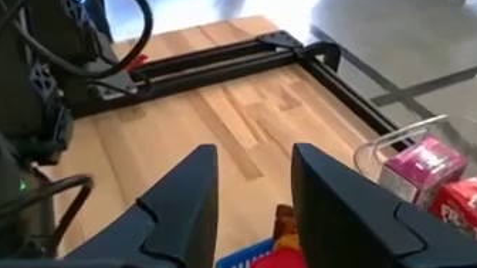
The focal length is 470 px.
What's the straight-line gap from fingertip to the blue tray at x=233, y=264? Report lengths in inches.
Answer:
about 13.0 in
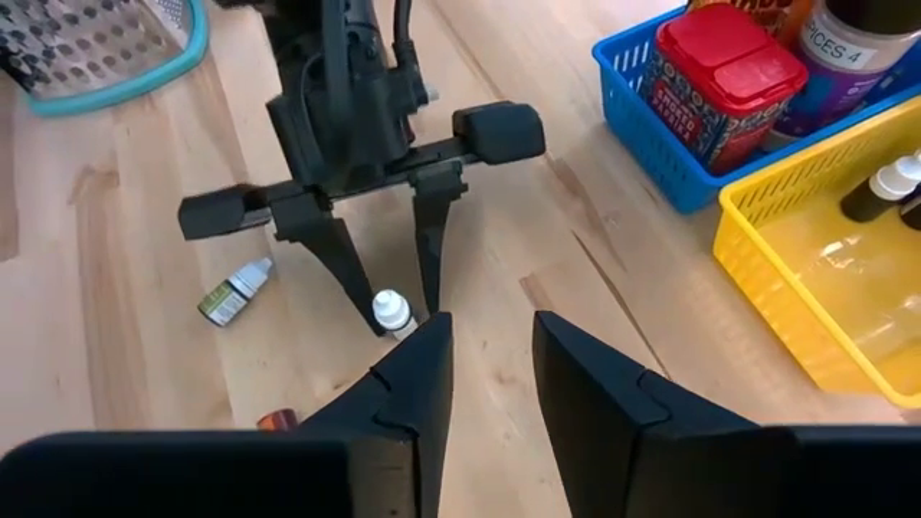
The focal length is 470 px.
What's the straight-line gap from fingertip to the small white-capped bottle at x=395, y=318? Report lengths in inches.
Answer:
about 5.8 in
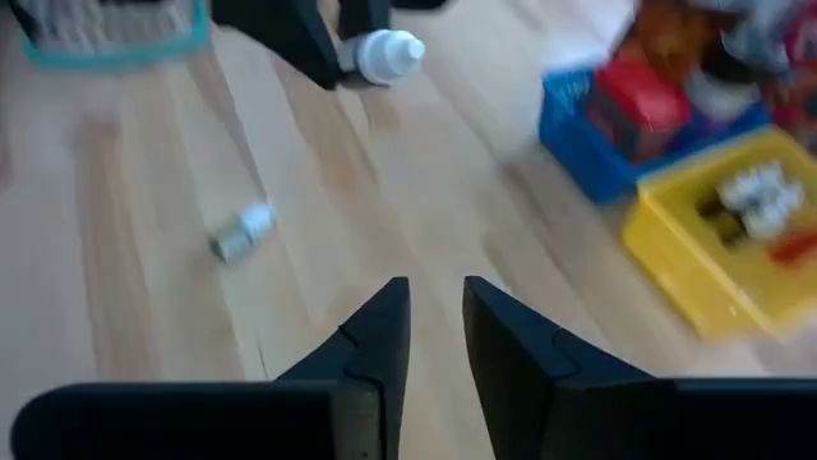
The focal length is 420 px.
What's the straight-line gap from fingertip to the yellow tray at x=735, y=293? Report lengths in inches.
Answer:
about 8.8 in
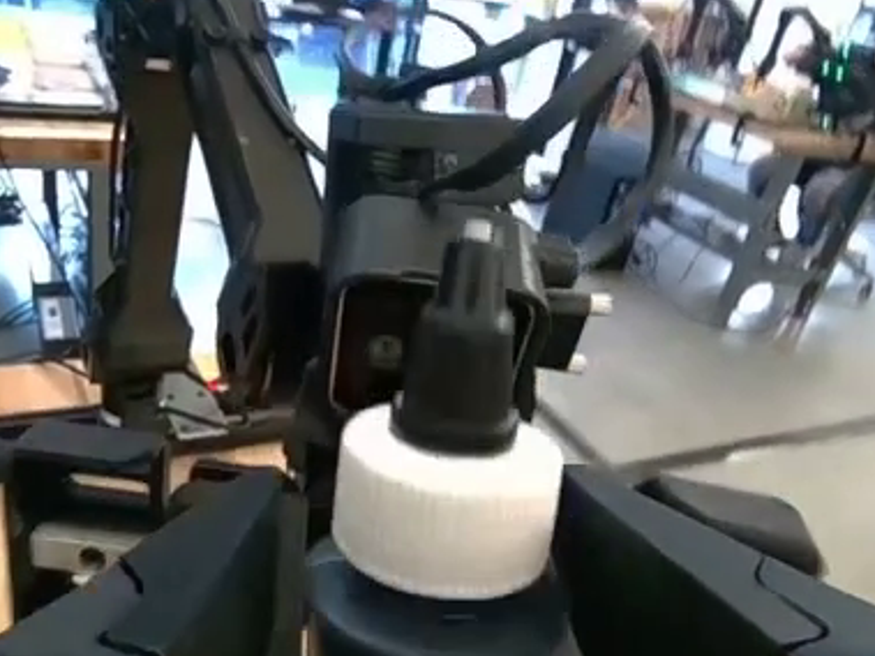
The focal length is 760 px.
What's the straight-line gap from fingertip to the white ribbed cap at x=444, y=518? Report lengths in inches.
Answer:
about 1.1 in
